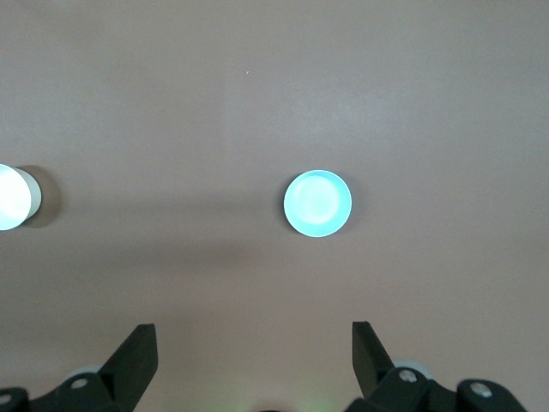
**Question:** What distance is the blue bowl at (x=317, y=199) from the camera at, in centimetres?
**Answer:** It's roughly 61.8 centimetres from the lens.

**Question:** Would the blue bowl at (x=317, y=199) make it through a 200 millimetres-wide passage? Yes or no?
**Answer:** yes

